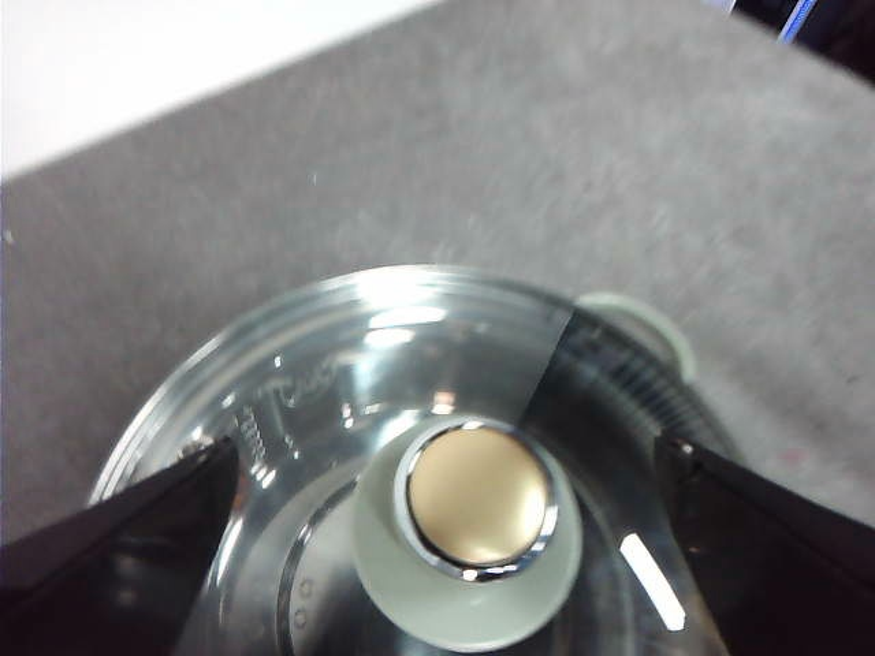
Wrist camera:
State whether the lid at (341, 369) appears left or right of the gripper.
left
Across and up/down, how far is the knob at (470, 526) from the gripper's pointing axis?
right: 0.6 centimeters / down: 3.9 centimeters
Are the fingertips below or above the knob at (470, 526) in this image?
above
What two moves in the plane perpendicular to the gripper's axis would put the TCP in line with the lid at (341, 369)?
left: 4.7 centimeters / down: 4.2 centimeters
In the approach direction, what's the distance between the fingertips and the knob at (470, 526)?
around 2.5 centimeters
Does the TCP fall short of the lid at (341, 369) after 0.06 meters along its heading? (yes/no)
yes
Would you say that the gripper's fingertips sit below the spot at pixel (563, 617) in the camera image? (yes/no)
no
